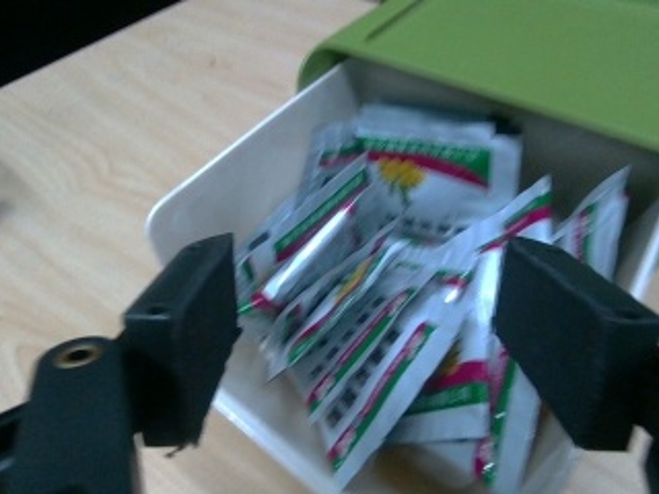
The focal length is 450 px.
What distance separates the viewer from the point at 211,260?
3.46 inches

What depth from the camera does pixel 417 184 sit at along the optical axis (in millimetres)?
203

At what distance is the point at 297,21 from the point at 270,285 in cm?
39.3

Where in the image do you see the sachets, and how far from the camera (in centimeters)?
(382, 309), 17.1 centimeters

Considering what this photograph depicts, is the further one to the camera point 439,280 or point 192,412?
point 439,280

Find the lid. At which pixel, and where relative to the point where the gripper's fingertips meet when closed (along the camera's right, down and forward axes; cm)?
(555, 62), offset (7.8, -7.6, 5.6)

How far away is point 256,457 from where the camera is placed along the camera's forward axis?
0.662 ft

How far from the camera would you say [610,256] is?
14.2 cm

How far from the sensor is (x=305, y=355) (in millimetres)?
179

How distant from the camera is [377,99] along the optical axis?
200 millimetres

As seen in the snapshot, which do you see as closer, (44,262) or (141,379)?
(141,379)

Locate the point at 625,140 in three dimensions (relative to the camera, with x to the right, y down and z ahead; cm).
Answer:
(9.7, -3.5, 14.7)

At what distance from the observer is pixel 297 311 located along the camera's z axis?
0.183 meters

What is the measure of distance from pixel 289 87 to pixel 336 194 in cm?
23.8

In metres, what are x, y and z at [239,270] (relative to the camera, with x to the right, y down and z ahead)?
(-0.037, 0.010, 0.185)

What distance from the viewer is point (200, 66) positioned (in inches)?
16.90

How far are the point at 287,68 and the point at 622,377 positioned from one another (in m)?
0.403

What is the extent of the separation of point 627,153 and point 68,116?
0.413 metres

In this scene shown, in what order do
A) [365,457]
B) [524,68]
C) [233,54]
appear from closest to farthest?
[365,457] < [524,68] < [233,54]
